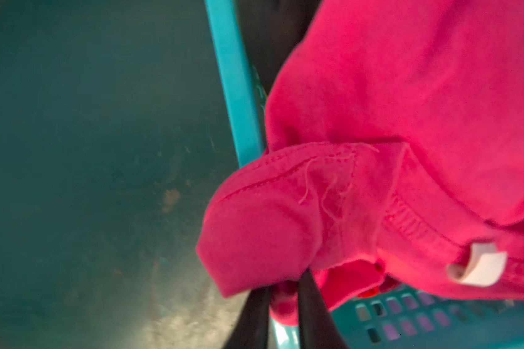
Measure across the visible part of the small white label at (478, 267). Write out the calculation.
True size ≈ 2.4 cm
Opposite edges: (461, 284), (497, 250)
Size in pixels = sqrt((497 - 461)^2 + (284 - 250)^2) = 50 px
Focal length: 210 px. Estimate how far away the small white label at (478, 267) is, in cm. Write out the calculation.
Distance from the camera = focal length * true size / size in pixels = 210 * 2.4 / 50 = 10.1 cm
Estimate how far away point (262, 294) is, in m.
0.075
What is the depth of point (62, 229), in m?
0.197
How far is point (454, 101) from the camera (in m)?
0.092
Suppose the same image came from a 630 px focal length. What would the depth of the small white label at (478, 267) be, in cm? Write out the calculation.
Distance from the camera = focal length * true size / size in pixels = 630 * 2.4 / 50 = 30.2 cm
